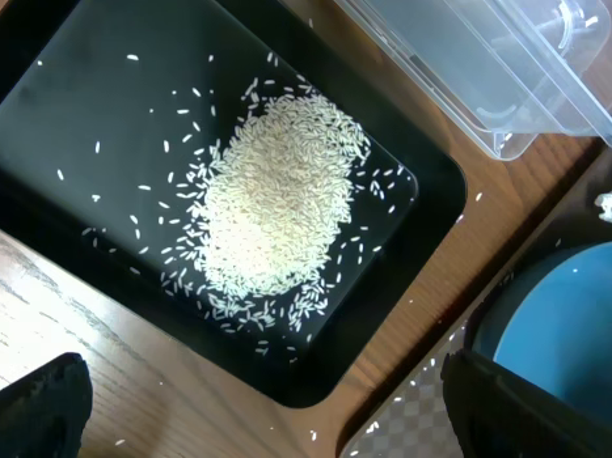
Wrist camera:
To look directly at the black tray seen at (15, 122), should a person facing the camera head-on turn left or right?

right

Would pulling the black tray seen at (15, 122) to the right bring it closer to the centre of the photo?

yes

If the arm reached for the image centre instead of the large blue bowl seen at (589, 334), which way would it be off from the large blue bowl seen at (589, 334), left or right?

left

